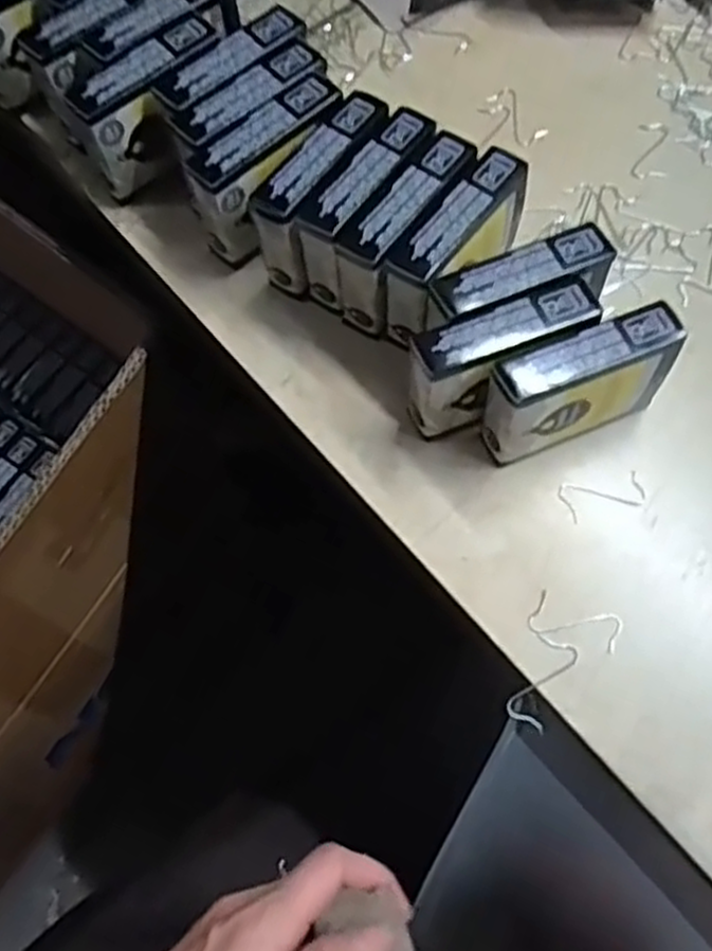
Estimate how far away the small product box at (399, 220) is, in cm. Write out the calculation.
Edge pixels: (442, 129), (343, 320)
Real size ≈ 9.3 cm
Size in pixels = √((442 - 343)² + (320 - 129)²) = 215 px
Focal length ≈ 810 px
Distance = focal length · real size / size in pixels = 810 · 9.3 / 215 = 35.0 cm
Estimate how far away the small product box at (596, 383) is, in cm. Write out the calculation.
Edge pixels: (480, 423), (686, 338)
Real size ≈ 8.9 cm
Size in pixels = √((686 - 480)² + (423 - 338)²) = 223 px
Distance = focal length · real size / size in pixels = 810 · 8.9 / 223 = 32.3 cm
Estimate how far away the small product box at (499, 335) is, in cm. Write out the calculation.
Edge pixels: (408, 395), (601, 312)
Real size ≈ 8.4 cm
Size in pixels = √((601 - 408)² + (395 - 312)²) = 210 px
Distance = focal length · real size / size in pixels = 810 · 8.4 / 210 = 32.4 cm
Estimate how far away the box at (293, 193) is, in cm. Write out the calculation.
Edge pixels: (360, 91), (270, 284)
Real size ≈ 9.4 cm
Size in pixels = √((360 - 270)² + (284 - 91)²) = 213 px
Distance = focal length · real size / size in pixels = 810 · 9.4 / 213 = 35.7 cm
